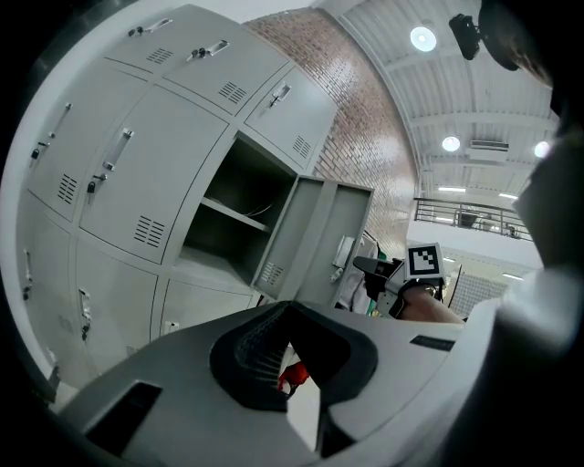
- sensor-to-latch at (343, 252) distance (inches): 12.7
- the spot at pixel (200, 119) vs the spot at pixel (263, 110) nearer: spot at pixel (200, 119)
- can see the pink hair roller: False.
